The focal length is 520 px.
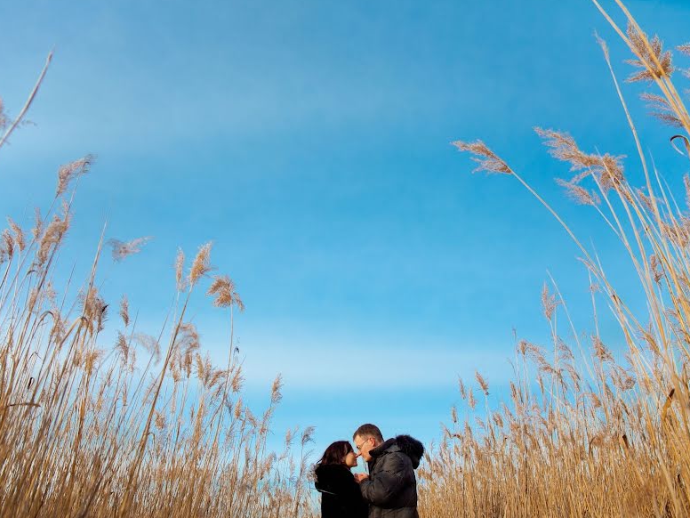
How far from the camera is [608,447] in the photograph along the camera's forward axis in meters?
3.88

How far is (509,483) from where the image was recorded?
5058mm

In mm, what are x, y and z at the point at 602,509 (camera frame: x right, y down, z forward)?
(1772, 1726, 3626)

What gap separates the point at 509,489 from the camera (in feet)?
16.5

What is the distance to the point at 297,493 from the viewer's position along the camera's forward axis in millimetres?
6654

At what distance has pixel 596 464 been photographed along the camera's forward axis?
4.04 metres

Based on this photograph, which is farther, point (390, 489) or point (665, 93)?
point (390, 489)

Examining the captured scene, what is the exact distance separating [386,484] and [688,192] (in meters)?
2.67

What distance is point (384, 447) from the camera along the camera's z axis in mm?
4014

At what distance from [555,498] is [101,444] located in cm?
364

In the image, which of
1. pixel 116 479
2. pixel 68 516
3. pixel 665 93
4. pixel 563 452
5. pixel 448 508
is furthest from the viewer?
pixel 448 508

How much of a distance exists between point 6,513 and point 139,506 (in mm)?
1615

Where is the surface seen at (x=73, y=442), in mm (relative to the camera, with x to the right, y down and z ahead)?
(-1333, 901, 2526)

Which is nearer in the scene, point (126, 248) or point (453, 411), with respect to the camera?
point (126, 248)

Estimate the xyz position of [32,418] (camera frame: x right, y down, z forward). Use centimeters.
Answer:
(-144, 74, 237)

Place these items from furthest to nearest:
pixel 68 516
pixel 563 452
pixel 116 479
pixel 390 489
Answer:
pixel 563 452 > pixel 390 489 > pixel 116 479 > pixel 68 516

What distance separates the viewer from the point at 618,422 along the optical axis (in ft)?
12.4

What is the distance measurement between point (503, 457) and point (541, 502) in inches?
28.7

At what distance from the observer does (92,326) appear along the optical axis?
2704mm

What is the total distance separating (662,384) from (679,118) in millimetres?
1105

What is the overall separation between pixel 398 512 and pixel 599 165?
9.21 feet

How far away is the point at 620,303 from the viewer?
237 centimetres

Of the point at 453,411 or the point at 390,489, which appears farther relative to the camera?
the point at 453,411
